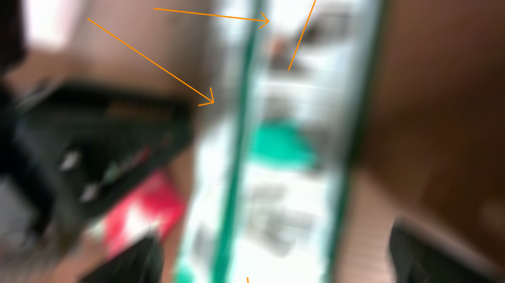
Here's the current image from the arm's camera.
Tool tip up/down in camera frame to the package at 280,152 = Up.
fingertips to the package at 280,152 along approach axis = 6 centimetres.
